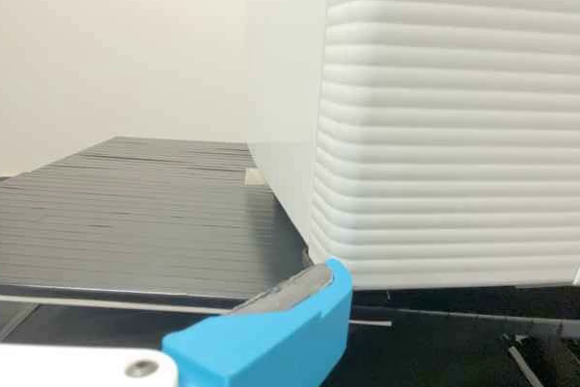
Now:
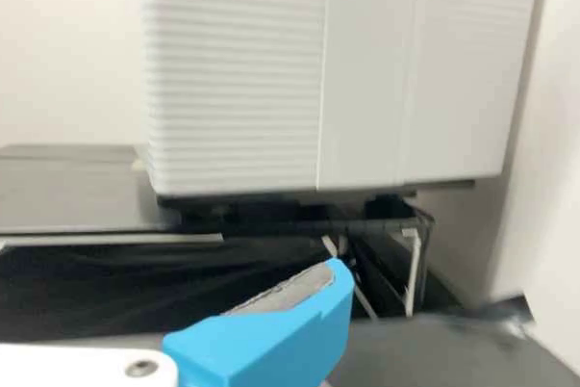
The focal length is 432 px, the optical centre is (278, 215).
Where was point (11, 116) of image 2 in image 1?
[113, 105]
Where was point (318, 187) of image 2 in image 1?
[576, 283]
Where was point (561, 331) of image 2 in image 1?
out of view
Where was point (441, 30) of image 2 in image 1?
out of view
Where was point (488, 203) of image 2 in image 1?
out of view
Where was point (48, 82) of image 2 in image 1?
[152, 71]
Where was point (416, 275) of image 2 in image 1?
out of view
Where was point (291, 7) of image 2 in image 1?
out of view
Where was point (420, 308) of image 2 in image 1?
out of view
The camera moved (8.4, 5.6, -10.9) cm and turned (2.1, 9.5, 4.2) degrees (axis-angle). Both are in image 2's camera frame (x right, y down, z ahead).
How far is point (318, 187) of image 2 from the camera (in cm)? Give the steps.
Match in image 1: (576, 283)
Lens distortion: small
With the camera's turn undone = (576, 283) rotated by (-2.1, -9.5, -4.2) degrees = (486, 275)
Parallax in x = 486 - 318 = 168 px
Pixels from centre = 486 - 278 = 208 px
Depth = (focal length · move right - pixels from centre · move ahead) / parallax = (432 · 8.4 - 208 · (-10.9)) / 168 = (3628.8 - (-2267.2)) / 168 = 5896 / 168 = 35.1 cm
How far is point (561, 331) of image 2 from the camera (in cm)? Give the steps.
Match in image 1: out of view, so can't triangulate
Depth ≈ 37.5 cm
